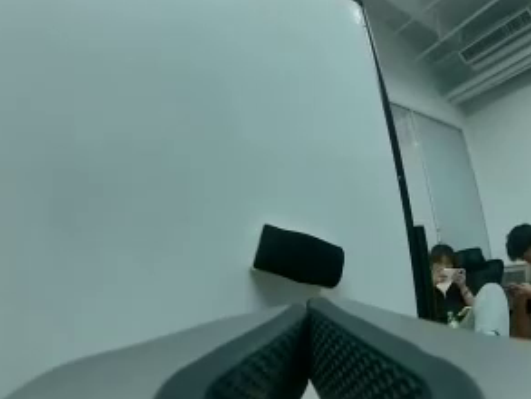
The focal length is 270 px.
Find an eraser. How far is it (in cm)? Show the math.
Position in the image: (296, 256)
Endpoints: (294, 279), (306, 232)
Apparent size = sqrt((306 - 294)**2 + (279 - 232)**2) = 49 px
Actual size ~ 5.6 cm
Distance = focal length * actual size / apparent size = 270 * 5.6 / 49 = 30.9 cm
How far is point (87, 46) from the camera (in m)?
0.281
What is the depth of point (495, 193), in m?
2.831
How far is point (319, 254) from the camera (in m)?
0.312
